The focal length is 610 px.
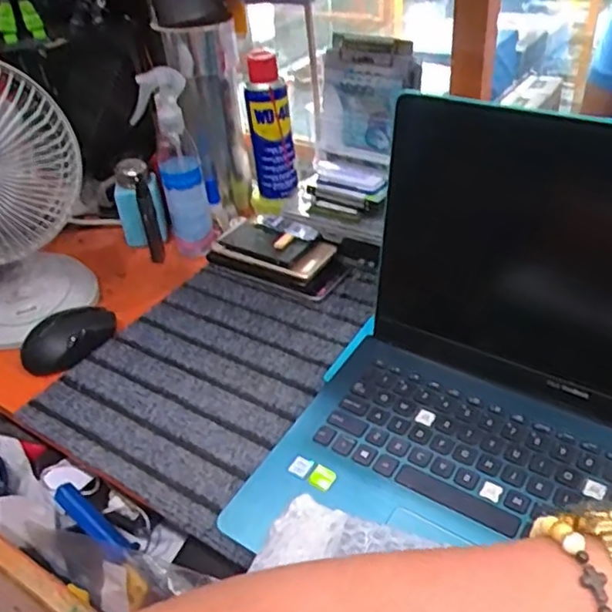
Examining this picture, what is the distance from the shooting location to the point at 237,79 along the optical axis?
2.413ft

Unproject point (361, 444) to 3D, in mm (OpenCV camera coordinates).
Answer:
(44, 111, 490)

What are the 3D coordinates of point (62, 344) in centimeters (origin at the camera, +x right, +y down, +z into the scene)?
(-24.7, 3.9, 62.1)

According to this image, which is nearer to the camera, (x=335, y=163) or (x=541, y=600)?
(x=541, y=600)

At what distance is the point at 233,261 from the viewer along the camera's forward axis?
0.71 metres

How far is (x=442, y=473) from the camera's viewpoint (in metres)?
0.46

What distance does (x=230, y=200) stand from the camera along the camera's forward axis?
0.82 metres

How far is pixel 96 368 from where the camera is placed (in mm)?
614

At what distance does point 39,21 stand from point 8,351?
1.251 feet

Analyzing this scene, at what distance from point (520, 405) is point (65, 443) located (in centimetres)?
39.7

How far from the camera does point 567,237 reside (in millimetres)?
595

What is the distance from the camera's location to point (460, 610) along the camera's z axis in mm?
265

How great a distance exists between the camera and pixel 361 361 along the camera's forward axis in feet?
1.84

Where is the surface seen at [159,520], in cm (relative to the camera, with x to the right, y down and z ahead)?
(-15.4, 22.6, 64.5)

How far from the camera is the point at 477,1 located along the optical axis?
23.73 inches

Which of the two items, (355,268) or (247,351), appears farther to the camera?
(355,268)

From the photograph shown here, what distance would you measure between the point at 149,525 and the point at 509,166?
49.6 centimetres

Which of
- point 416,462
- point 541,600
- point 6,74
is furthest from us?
point 6,74

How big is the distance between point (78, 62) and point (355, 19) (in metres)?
0.81

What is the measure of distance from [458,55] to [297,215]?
250 mm

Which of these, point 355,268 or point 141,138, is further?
point 141,138

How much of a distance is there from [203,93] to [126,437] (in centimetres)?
41.7

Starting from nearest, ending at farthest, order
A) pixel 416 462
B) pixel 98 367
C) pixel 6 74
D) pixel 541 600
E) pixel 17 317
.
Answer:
pixel 541 600
pixel 416 462
pixel 6 74
pixel 98 367
pixel 17 317
